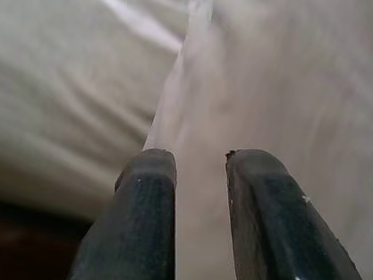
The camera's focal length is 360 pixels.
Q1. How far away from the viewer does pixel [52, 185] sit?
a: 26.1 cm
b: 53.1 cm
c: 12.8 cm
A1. a

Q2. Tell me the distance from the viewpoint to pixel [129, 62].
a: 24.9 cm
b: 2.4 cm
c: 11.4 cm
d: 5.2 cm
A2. a

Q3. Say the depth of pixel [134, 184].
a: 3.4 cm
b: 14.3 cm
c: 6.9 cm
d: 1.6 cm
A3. c

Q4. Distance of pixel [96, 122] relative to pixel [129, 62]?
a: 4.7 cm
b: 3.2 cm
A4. a

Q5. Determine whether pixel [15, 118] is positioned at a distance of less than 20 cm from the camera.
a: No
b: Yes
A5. a

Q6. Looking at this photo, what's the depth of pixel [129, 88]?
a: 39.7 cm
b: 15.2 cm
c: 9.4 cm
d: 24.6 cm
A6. d

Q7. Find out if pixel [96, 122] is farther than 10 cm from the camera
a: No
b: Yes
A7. b

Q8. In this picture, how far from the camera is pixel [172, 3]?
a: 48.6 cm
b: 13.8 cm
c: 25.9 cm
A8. c

